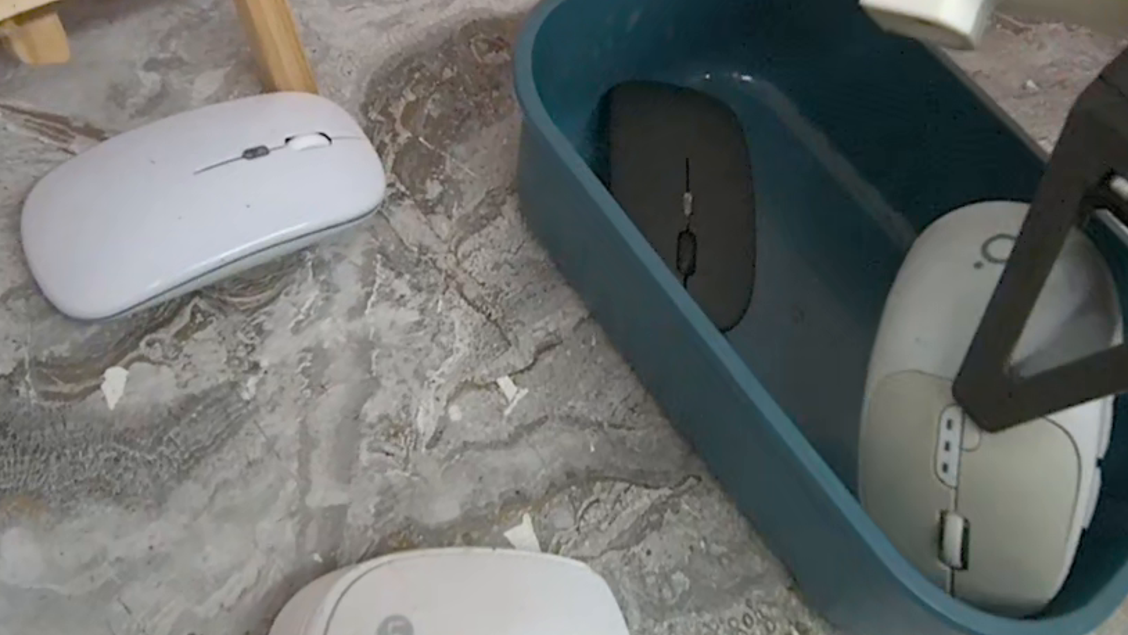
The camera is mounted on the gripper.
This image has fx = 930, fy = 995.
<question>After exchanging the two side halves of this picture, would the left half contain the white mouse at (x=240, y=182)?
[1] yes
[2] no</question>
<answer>2</answer>
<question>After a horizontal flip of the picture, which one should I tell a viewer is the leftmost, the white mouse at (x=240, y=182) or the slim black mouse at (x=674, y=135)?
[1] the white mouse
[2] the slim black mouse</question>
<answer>2</answer>
